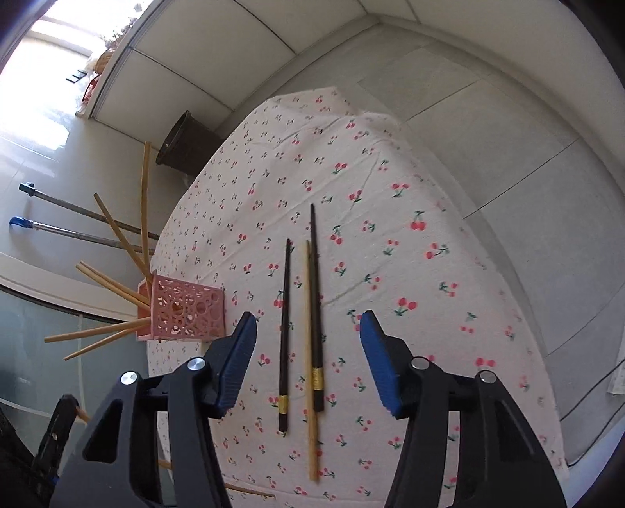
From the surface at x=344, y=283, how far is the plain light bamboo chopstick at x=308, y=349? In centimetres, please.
6.8 cm
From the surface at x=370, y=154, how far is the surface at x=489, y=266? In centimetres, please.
15.2 cm
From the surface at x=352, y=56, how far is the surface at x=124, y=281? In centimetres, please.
118.3 cm
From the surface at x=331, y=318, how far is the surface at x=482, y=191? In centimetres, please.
39.3 cm
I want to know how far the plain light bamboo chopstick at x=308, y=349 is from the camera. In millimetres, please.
203 mm
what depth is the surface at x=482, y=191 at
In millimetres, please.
357 mm
